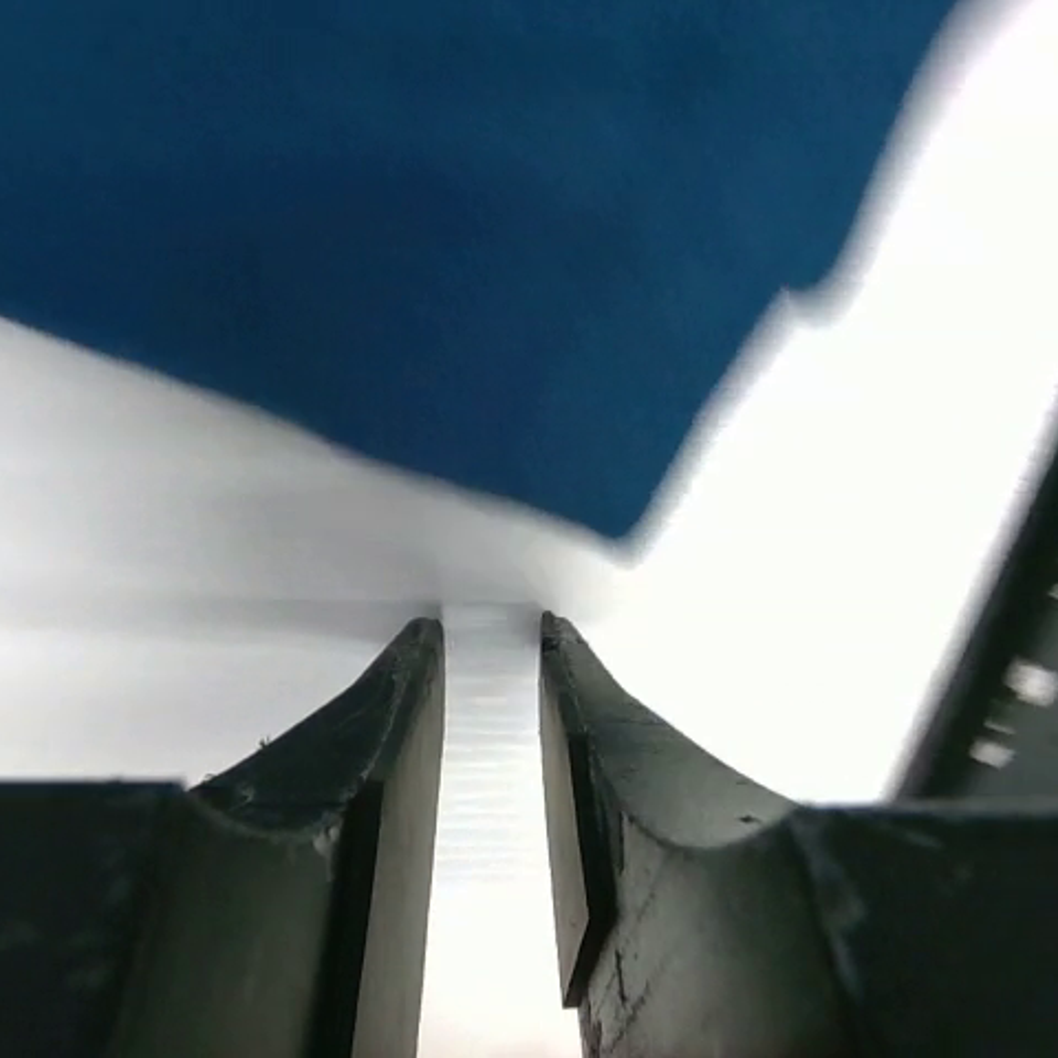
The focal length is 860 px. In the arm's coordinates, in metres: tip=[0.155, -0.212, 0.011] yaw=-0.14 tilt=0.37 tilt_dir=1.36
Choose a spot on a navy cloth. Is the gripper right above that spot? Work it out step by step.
Navy cloth: pixel (318, 221)
Spot straight below the gripper: (488, 631)
Offset right in the image ≈ -0.021 m
Offset up in the image ≈ 0.071 m
Image right, in the arm's axes = (cos(yaw), sin(yaw)) = (cos(-0.14), sin(-0.14)) = (0.990, -0.140)
Image up, in the arm's axes = (-sin(yaw), cos(yaw)) = (0.140, 0.990)
Move = offset right × image right + offset up × image up = -0.021 × (0.990, -0.140) + 0.071 × (0.140, 0.990) = (-0.011, 0.073) m
Target = tip + move = (0.155, -0.212) + (-0.011, 0.073) = (0.144, -0.139) m
Length of the move = √((-0.011)² + 0.073²) = 0.074 m
Lined up (within 0.02 m)? 0.074 ≥ 0.02, so no
